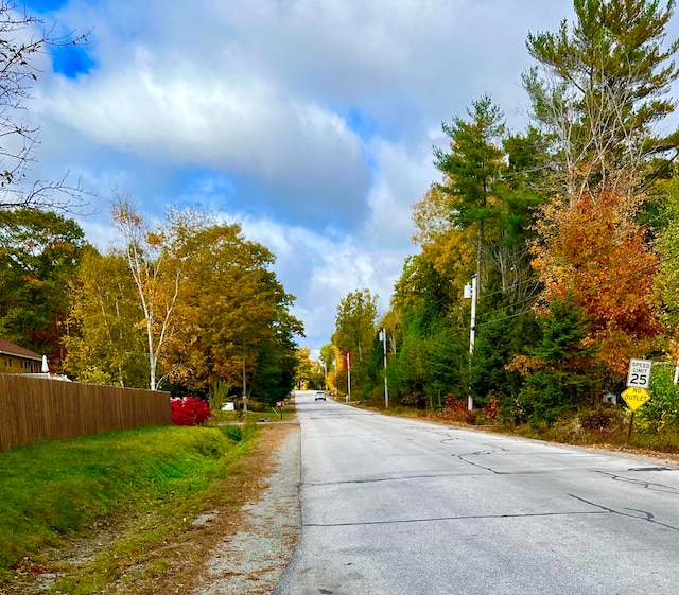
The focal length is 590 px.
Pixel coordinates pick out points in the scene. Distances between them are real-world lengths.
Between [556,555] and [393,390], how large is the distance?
5058 cm

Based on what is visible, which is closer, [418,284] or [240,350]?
[240,350]

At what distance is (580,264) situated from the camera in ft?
87.7

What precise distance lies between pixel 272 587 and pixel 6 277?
4239 centimetres

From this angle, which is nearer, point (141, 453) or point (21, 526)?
point (21, 526)

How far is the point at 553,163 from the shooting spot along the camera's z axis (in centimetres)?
3206

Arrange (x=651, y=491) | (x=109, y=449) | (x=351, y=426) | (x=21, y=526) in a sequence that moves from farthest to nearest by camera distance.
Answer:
(x=351, y=426), (x=109, y=449), (x=651, y=491), (x=21, y=526)

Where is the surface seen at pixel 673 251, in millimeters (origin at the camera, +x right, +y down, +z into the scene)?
(11100, -1518, 19578)

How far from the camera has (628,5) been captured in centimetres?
3038

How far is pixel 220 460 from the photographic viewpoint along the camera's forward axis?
1659 cm

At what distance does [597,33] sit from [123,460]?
100.0ft

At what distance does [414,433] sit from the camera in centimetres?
2311

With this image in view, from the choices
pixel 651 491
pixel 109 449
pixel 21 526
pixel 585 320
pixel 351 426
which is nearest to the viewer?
pixel 21 526

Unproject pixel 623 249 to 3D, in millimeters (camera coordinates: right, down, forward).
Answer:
(12207, -2053, 25312)

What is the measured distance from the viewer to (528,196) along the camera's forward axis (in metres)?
33.2

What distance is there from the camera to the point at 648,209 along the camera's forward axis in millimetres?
33719

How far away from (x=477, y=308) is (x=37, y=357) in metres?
32.2

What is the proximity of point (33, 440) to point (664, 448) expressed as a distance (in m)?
15.7

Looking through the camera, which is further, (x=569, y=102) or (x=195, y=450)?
(x=569, y=102)

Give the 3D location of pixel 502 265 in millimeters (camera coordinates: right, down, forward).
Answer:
(11397, -2228, 41188)

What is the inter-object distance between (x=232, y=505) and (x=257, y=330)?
3379cm

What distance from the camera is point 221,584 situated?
205 inches

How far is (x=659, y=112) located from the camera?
30094mm
